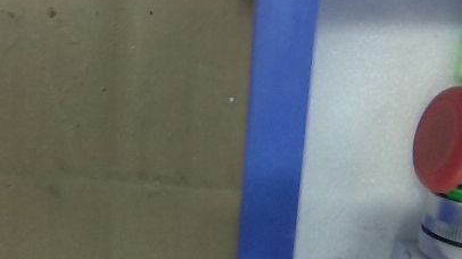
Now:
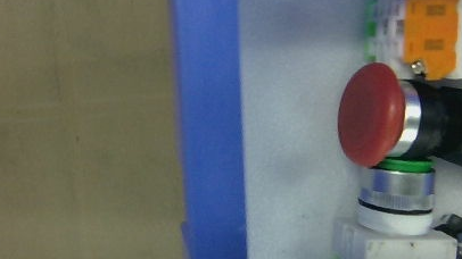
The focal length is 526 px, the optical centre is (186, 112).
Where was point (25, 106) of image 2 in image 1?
out of view
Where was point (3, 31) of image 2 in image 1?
out of view
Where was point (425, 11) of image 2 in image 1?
moved
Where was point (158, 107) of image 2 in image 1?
out of view
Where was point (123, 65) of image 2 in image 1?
out of view
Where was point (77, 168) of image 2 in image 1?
out of view
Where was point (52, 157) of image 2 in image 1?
out of view
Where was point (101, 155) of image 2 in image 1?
out of view
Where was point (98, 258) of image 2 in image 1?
out of view
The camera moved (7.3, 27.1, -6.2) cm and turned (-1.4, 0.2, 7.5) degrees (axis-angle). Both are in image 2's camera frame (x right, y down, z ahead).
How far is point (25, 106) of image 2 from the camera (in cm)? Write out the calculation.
Match in image 1: out of view, so can't triangulate
Depth ≈ 36.2 cm
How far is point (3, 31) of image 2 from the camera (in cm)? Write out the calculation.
Match in image 1: out of view, so can't triangulate
Depth ≈ 35.1 cm
